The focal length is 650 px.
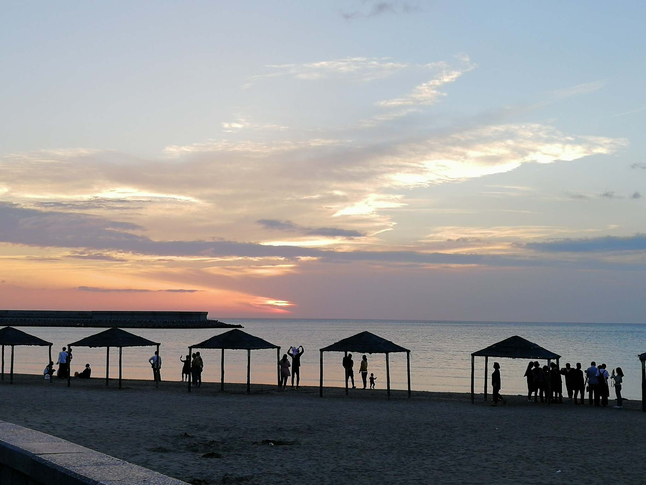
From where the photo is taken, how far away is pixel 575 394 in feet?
84.7

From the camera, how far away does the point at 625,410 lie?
23734 millimetres

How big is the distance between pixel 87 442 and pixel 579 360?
6908cm

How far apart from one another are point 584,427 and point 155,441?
12257mm

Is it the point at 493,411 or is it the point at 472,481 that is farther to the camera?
the point at 493,411

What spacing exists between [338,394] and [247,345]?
4.78 metres

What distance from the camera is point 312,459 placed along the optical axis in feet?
43.6

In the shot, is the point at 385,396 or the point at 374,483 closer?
the point at 374,483

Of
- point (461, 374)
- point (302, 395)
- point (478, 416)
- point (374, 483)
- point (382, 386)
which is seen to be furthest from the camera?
point (461, 374)

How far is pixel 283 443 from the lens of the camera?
14953 mm

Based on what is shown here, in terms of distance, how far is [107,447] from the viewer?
13.5 metres

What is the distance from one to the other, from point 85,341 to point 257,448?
16228 millimetres

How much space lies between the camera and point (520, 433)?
17578 mm

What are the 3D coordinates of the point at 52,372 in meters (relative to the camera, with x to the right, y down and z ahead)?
(-13.57, 6.52, 32.59)

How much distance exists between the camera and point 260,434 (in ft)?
53.0

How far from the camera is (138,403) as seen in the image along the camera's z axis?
22.1 m

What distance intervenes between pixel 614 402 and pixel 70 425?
21937mm

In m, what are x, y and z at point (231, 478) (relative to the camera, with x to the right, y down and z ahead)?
(-1.59, 4.08, 11.26)

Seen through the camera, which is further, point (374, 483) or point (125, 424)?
point (125, 424)

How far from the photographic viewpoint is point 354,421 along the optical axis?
19.2 metres

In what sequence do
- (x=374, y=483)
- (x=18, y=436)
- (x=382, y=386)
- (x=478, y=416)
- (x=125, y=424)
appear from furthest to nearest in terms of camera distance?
(x=382, y=386), (x=478, y=416), (x=125, y=424), (x=374, y=483), (x=18, y=436)

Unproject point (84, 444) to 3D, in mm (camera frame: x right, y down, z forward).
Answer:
(-5031, 4253, 13711)

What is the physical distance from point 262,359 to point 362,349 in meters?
46.7
